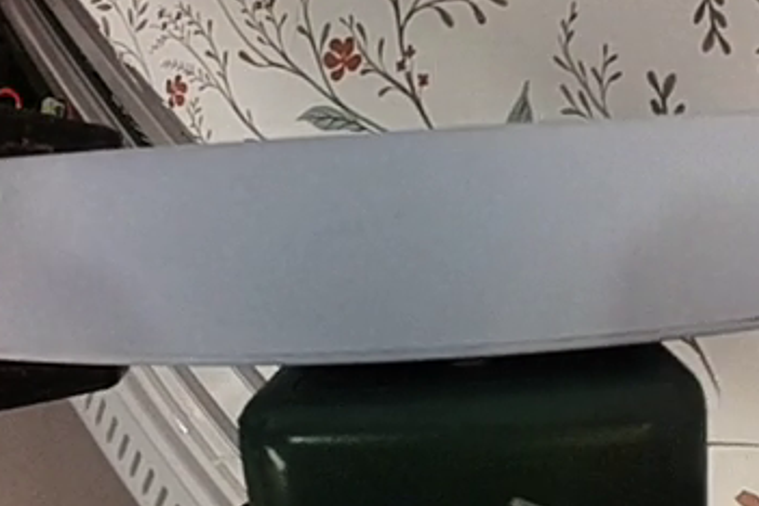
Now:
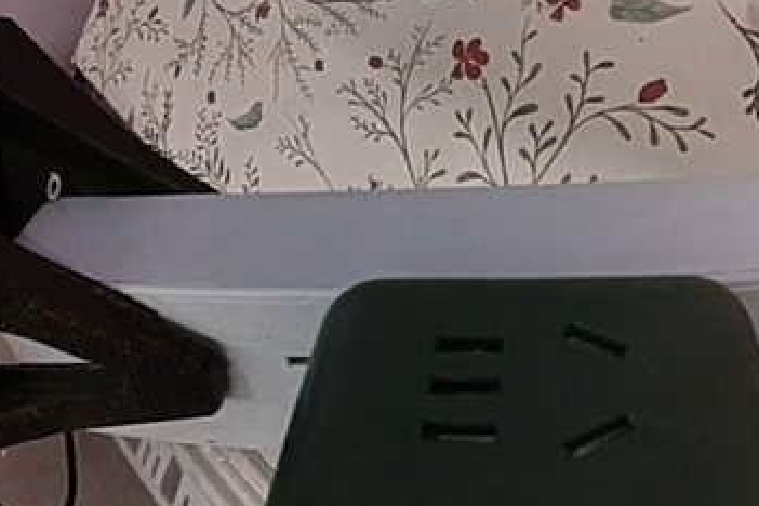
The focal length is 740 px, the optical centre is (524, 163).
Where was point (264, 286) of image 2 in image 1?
moved
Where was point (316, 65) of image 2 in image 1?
out of view
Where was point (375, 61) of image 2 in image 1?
out of view
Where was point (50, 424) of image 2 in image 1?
moved
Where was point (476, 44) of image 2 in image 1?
out of view
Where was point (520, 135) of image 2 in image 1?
out of view
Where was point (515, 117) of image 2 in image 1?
out of view
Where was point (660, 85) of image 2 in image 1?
out of view
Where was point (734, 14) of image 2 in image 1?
out of view
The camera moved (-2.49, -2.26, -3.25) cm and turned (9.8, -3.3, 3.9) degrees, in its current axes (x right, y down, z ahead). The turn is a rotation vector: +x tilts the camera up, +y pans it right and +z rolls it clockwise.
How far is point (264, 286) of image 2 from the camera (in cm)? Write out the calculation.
Same point in image 1: it moved, so can't triangulate
Estimated depth: about 10.1 cm
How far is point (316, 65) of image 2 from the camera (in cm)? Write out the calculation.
Same point in image 1: out of view, so can't triangulate
Estimated depth: about 34.7 cm
